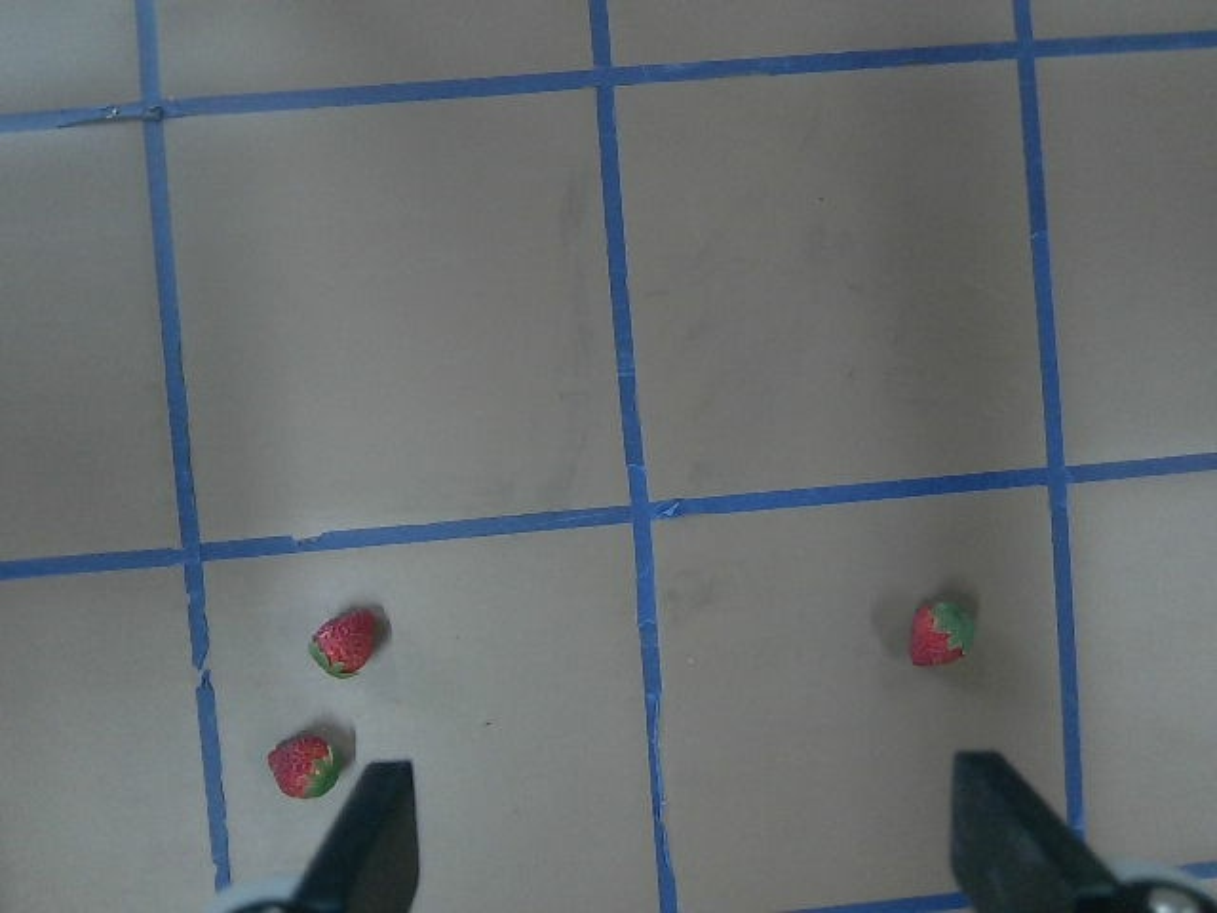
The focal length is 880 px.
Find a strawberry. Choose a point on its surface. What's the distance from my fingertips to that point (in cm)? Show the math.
Where the fingertips would meet: pixel (678, 777), depth ≈ 16.0 cm
Strawberry: pixel (944, 628), depth ≈ 46.9 cm
Ahead = object depth − fingertip depth = 46.9 − 16.0 = 30.9 cm
Right of the fingertips ≈ 16.5 cm
Down from the fingertips ≈ 3.2 cm
Total distance = √(ahead² + right² + down²) = √(30.9² + 16.5² + 3.2²) = 35.2 cm
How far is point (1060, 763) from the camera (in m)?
0.507
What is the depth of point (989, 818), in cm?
13.0
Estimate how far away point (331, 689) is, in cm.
48.6
